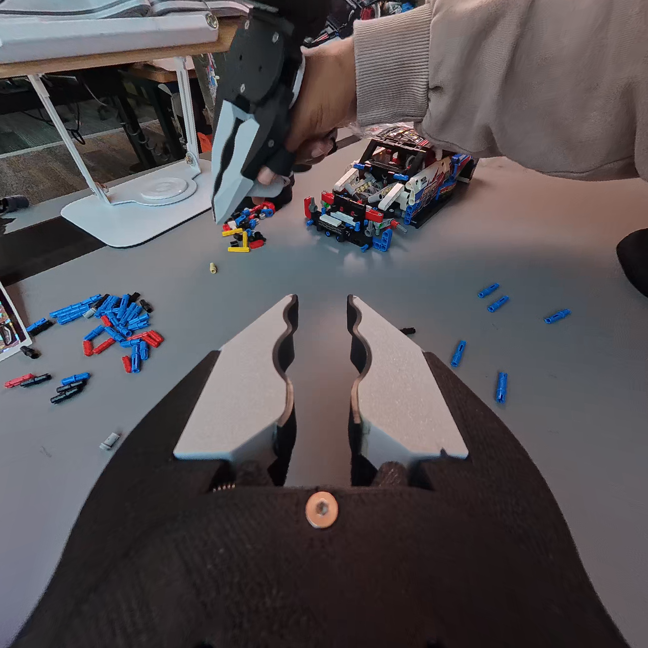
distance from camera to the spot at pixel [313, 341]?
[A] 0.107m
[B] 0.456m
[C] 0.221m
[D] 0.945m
C
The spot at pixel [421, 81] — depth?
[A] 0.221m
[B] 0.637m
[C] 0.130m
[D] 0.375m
A
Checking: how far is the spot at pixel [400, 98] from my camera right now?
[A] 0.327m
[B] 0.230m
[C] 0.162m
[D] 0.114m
B
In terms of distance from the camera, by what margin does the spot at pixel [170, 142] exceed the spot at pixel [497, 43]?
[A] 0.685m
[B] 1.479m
B
